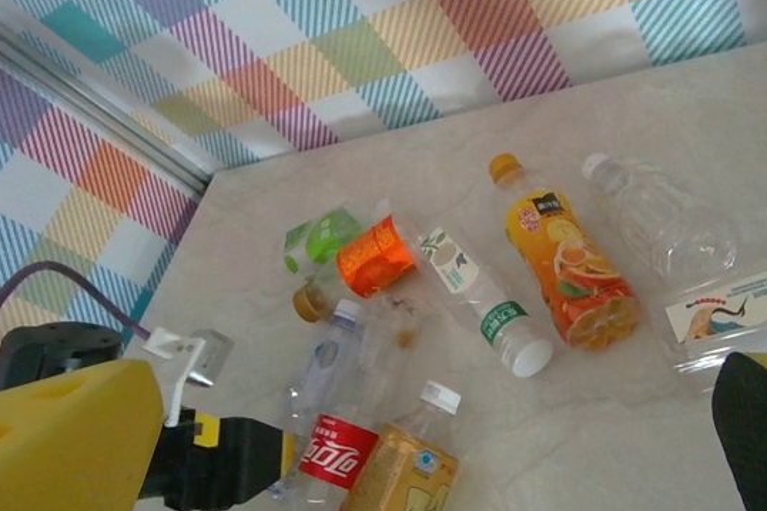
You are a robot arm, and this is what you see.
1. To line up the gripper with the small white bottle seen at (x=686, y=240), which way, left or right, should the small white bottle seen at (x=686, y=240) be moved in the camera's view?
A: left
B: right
A
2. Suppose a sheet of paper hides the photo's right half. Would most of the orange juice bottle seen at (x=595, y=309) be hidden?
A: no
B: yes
B
